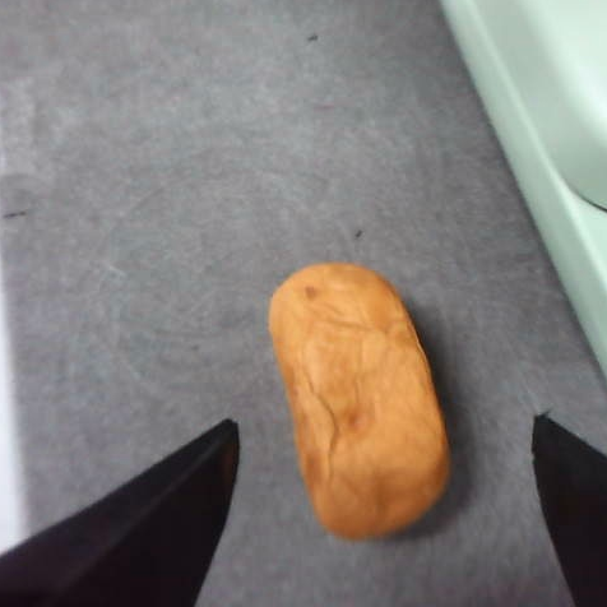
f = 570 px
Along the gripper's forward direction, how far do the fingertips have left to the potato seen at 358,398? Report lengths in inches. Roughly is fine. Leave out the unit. 2
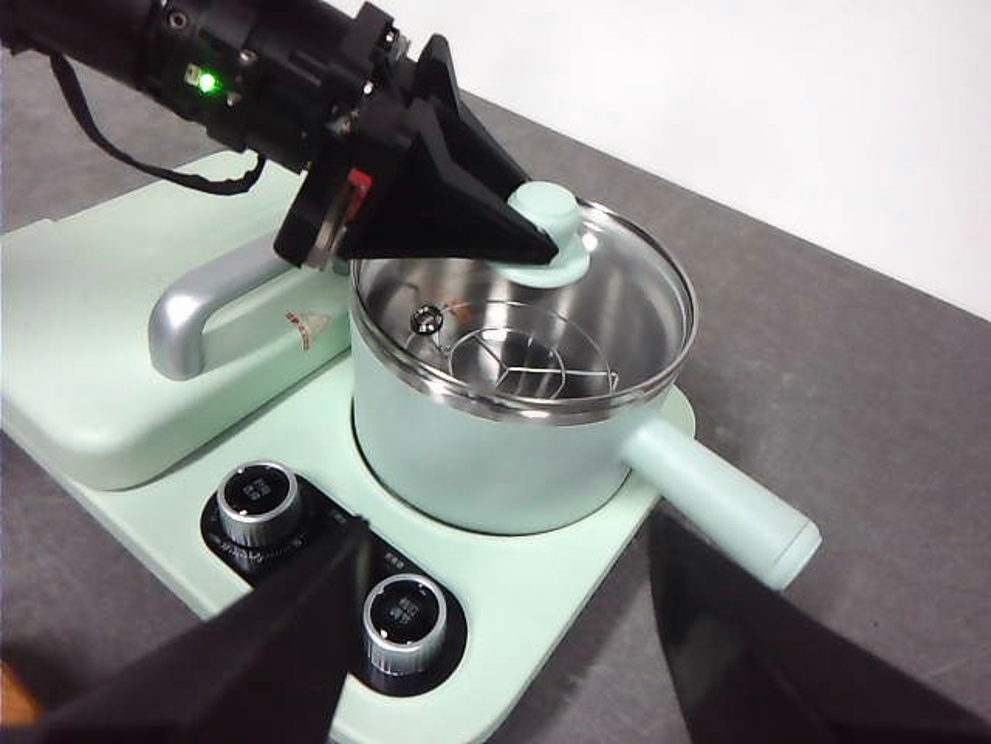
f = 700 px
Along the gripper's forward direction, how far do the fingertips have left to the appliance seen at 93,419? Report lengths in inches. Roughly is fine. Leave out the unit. 7
